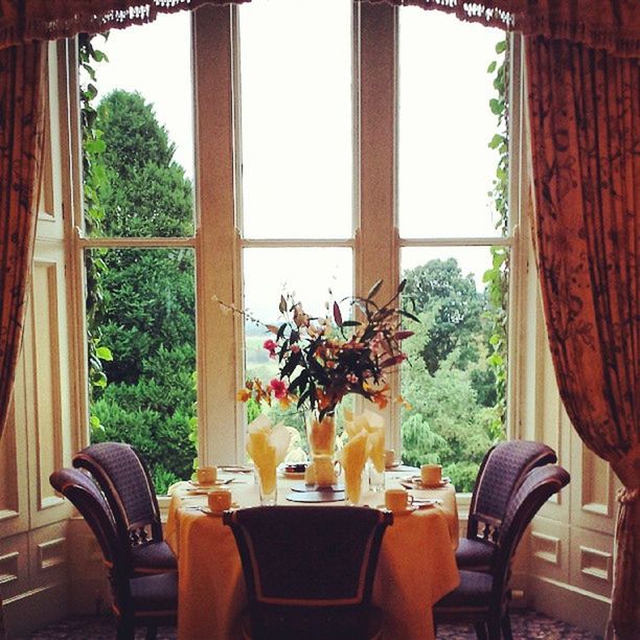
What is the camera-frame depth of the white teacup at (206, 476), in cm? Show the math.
Opposite edges: (195, 476), (217, 476)
Actual size parallel to the image plane ≈ 8.6 cm
Size in the image = 217 − 195 = 22 px
Focal length ≈ 760 px
Depth = focal length × actual size ÷ size in the image = 760 × 8.6 ÷ 22 = 297.1 cm
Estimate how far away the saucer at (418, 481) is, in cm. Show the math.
Opposite edges: (400, 482), (451, 483)
Actual size parallel to the image plane ≈ 20.2 cm
Size in the image = √((451 − 400)² + (483 − 482)²) = 51 px
Depth = focal length × actual size ÷ size in the image = 760 × 20.2 ÷ 51 = 301.0 cm
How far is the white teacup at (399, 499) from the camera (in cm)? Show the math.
Opposite edges: (384, 500), (412, 500)
Actual size parallel to the image plane ≈ 9.4 cm
Size in the image = 412 − 384 = 28 px
Depth = focal length × actual size ÷ size in the image = 760 × 9.4 ÷ 28 = 255.1 cm
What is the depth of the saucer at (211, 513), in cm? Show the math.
Opposite edges: (200, 512), (239, 507)
Actual size parallel to the image plane ≈ 13.5 cm
Size in the image = √((239 − 200)² + (512 − 507)²) = 39 px
Depth = focal length × actual size ÷ size in the image = 760 × 13.5 ÷ 39 = 263.1 cm
